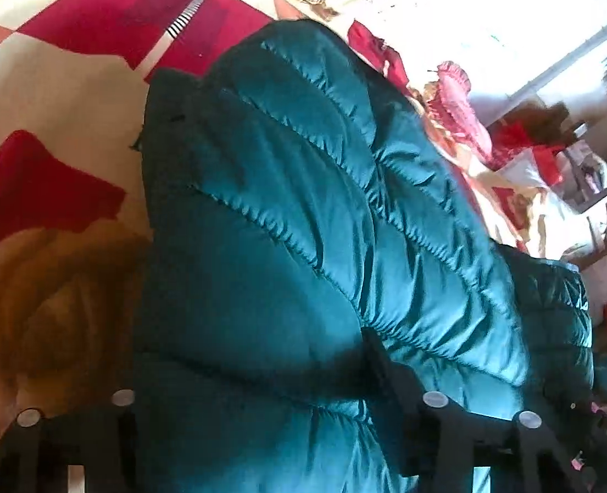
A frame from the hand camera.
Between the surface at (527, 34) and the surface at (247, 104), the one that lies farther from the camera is the surface at (527, 34).
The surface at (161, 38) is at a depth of 24.1cm.
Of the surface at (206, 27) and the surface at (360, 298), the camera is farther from the surface at (206, 27).
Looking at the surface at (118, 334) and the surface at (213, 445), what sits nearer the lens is the surface at (213, 445).
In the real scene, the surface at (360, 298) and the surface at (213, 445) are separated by 7.2cm, point to point.
